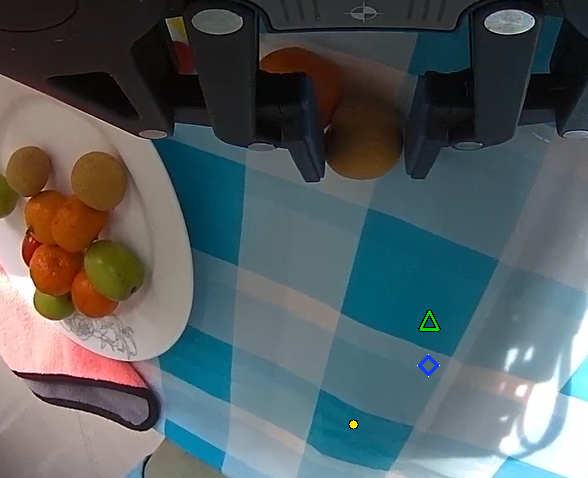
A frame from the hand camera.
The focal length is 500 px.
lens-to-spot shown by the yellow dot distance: 266mm
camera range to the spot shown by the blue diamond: 223mm
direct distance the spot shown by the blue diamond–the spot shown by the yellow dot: 69mm
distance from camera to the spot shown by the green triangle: 210mm
